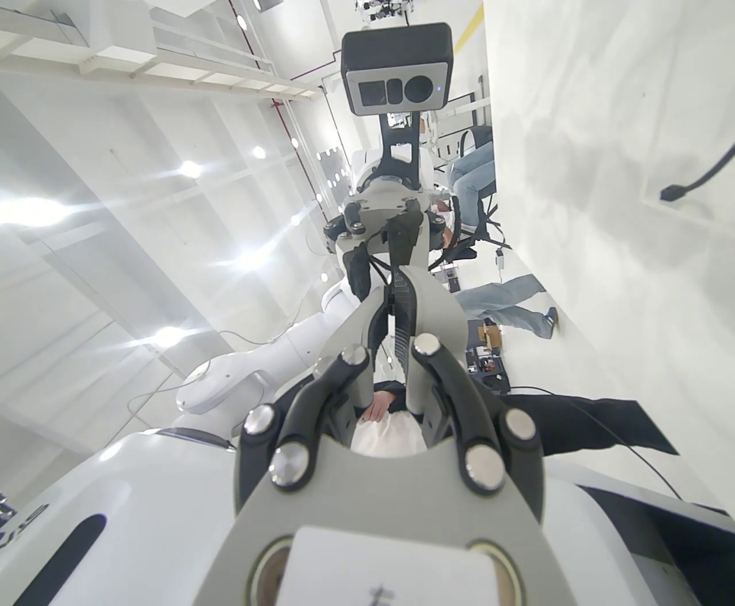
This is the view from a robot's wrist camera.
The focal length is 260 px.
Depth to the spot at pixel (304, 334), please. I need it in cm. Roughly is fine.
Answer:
The camera is 52 centimetres from the spot at pixel (304, 334).
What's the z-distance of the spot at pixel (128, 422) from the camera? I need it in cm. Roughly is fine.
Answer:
It's 366 centimetres away.
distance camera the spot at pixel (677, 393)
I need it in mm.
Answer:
It's roughly 141 millimetres from the lens.
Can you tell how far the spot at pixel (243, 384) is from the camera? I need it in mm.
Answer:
That's 472 millimetres.
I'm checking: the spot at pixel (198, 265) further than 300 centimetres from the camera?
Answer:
yes
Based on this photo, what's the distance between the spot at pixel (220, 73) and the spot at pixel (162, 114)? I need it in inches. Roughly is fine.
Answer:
I get 48 inches.
